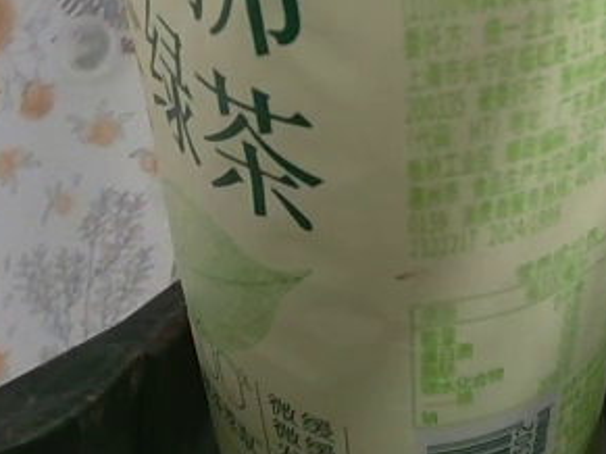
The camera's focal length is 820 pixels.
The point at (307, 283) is 31.2 centimeters above the tabletop.
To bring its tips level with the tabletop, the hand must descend 23.6 centimeters.
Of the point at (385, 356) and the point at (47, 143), the point at (47, 143) is lower.
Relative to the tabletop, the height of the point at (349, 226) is 31.7 centimeters.
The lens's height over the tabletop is 38.4 centimeters.
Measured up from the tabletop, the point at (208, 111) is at 32.0 centimeters.
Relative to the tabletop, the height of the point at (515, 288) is 30.6 centimeters.
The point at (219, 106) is 32.1 centimeters above the tabletop.
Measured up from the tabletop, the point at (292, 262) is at 31.3 centimeters.
